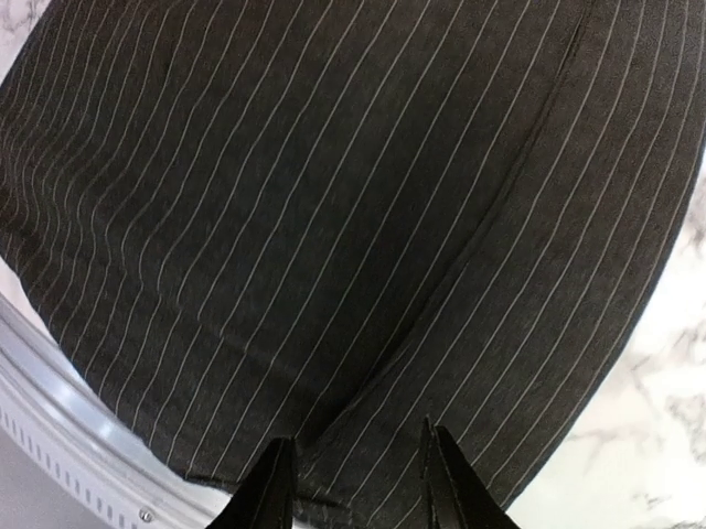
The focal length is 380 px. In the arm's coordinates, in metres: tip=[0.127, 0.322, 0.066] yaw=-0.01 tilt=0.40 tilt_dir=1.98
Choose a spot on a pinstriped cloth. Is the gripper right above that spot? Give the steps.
Pinstriped cloth: at (329, 223)
Where the gripper would land: (367, 385)
Offset right in the picture ≈ -0.014 m
Offset up in the picture ≈ 0.062 m
Picture right, in the arm's axes = (cos(yaw), sin(yaw)) = (cos(-0.01), sin(-0.01)) = (1.000, -0.010)
Picture up, in the arm's axes = (-sin(yaw), cos(yaw)) = (0.010, 1.000)
Move = offset right * picture right + offset up * picture up = -0.014 * (1.000, -0.010) + 0.062 * (0.010, 1.000) = (-0.013, 0.062) m
Target = tip + move = (0.127, 0.322) + (-0.013, 0.062) = (0.114, 0.384) m
Distance to move = sqrt((-0.013)^2 + 0.062^2) = 0.063 m
Lined up (within 0.02 m)? 0.063 >= 0.02, so no
